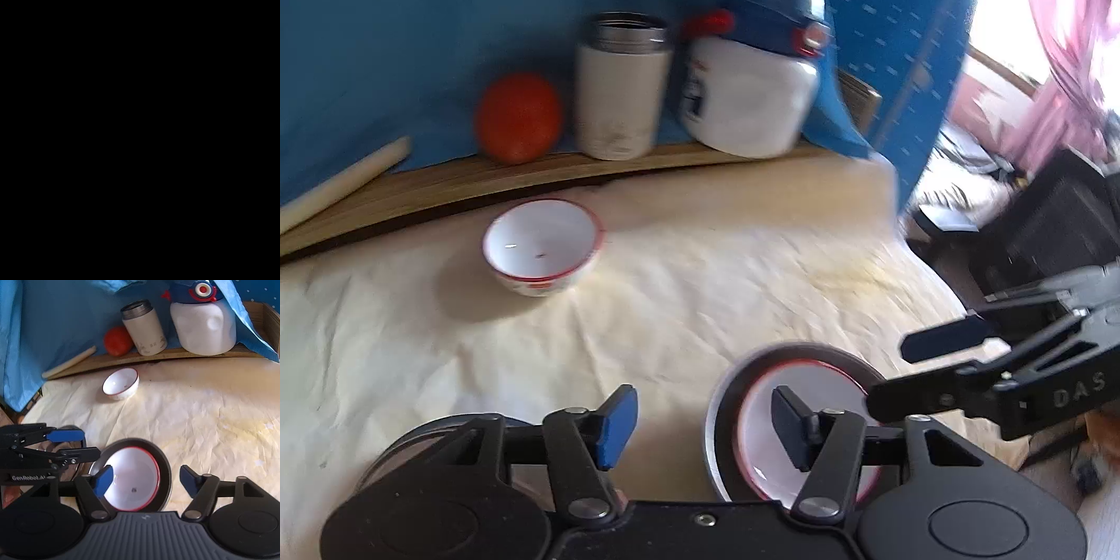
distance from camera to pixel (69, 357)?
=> 454 mm
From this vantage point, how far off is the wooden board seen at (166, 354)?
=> 296 mm
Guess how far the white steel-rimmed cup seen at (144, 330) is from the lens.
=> 260 mm
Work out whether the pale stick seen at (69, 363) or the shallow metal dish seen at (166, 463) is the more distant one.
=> the pale stick
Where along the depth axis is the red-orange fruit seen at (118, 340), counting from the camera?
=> 316 mm
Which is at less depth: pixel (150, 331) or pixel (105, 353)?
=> pixel (150, 331)
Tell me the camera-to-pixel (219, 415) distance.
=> 245 mm
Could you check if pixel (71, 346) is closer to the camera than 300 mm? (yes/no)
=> no
